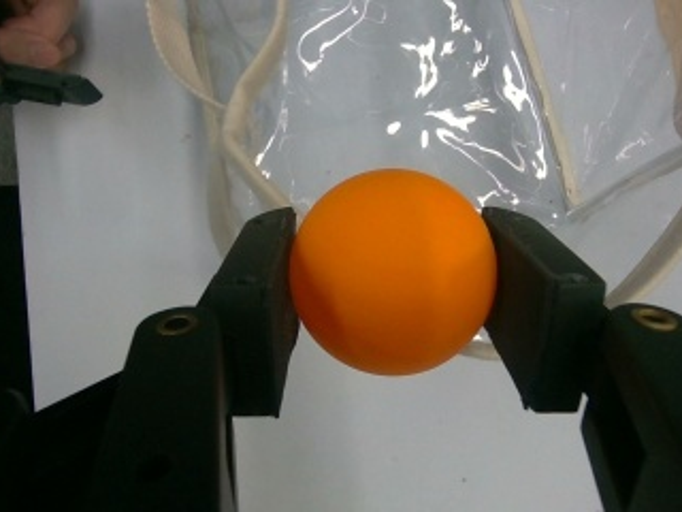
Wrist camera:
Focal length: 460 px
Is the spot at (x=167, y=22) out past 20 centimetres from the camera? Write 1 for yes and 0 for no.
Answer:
1
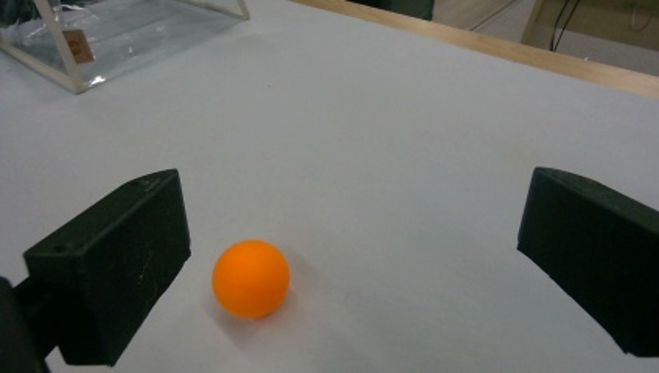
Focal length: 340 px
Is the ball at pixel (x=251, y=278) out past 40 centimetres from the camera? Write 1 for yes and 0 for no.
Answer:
0
